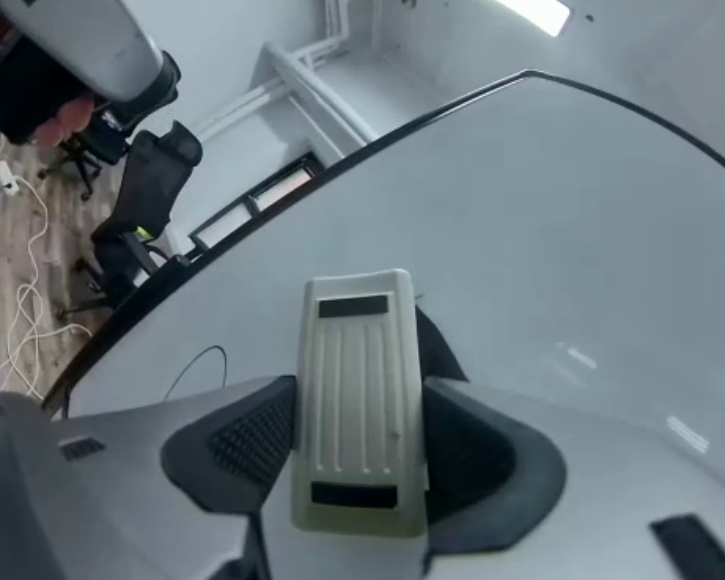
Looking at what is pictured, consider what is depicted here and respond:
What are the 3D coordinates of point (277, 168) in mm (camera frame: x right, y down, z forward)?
(-864, -1218, 2145)

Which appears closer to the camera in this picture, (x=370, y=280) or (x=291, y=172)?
(x=370, y=280)

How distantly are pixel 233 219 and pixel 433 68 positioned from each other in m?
2.622

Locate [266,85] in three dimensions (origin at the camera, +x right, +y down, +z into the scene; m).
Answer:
(-1.018, -2.142, 1.885)

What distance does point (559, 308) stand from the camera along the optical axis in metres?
0.111

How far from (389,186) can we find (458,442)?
19.1 cm

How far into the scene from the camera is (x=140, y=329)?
0.688ft

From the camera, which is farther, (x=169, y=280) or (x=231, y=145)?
(x=231, y=145)

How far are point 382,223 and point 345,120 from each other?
6.239 ft

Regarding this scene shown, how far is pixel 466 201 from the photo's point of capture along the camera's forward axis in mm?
164

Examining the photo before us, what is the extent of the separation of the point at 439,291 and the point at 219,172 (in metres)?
2.702

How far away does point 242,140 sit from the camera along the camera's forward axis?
2.020 m

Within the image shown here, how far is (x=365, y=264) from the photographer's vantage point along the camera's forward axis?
0.539 feet

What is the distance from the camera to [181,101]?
1.622 metres

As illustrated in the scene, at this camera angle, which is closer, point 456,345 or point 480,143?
point 456,345

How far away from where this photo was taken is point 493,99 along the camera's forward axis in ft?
0.742

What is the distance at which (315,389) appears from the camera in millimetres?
92

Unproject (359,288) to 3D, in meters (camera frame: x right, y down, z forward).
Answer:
(-0.001, -0.001, 0.102)

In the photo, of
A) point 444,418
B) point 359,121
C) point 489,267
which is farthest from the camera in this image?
point 359,121

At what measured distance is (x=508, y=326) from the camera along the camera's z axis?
0.117 metres

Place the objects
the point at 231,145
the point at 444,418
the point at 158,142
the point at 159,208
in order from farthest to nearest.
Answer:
the point at 231,145 > the point at 159,208 > the point at 158,142 > the point at 444,418

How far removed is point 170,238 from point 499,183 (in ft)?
9.264

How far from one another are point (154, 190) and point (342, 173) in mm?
1328
